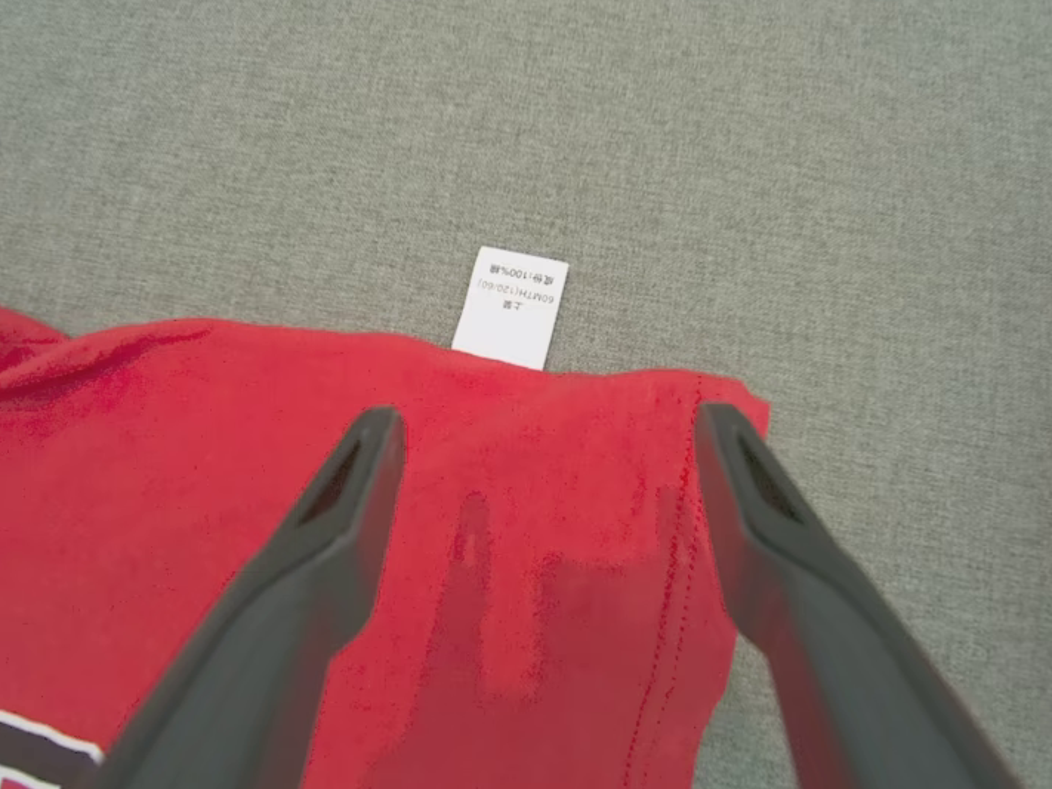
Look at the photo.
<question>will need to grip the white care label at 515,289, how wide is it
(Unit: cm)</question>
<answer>2.6 cm.</answer>
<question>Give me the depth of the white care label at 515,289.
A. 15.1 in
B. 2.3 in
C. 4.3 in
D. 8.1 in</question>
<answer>D. 8.1 in</answer>
